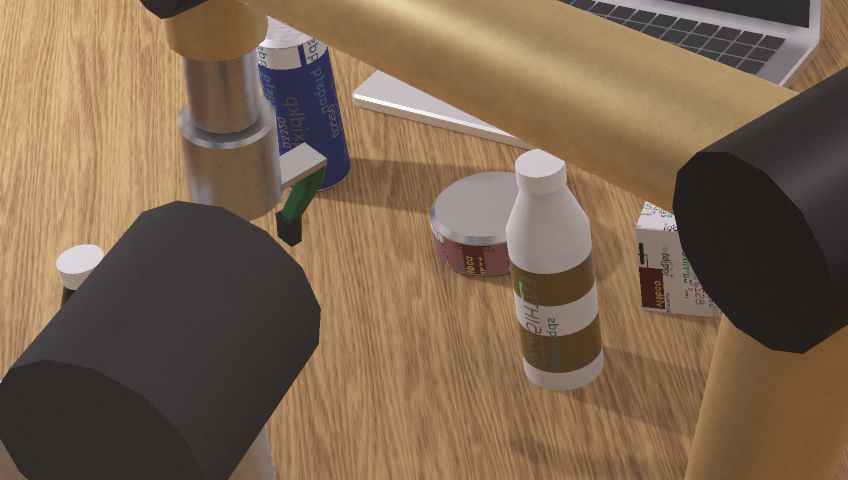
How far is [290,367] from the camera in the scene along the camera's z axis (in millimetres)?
669

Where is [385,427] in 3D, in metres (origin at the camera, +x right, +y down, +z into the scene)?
(-0.024, 0.119, 1.168)

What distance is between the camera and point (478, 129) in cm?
141.1

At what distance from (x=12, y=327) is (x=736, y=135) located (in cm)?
80.6

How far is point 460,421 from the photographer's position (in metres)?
1.162

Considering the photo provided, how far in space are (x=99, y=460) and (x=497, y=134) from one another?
2.625 ft

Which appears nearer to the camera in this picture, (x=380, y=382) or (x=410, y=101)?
(x=380, y=382)

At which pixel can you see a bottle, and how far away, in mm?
(553, 277), 1118 mm

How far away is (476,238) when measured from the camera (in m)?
1.257

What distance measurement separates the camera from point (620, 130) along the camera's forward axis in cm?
67.3

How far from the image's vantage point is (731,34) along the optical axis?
1.463 m

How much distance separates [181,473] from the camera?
62.1 centimetres

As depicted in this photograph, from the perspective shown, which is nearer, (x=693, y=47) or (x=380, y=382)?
(x=380, y=382)

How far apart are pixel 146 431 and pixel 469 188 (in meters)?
0.708

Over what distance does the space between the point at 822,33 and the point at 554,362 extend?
43.7 centimetres

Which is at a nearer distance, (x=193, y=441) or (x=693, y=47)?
(x=193, y=441)

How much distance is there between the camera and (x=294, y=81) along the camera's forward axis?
4.346 ft

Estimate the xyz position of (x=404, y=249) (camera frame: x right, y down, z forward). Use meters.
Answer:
(-0.014, 0.007, 1.316)
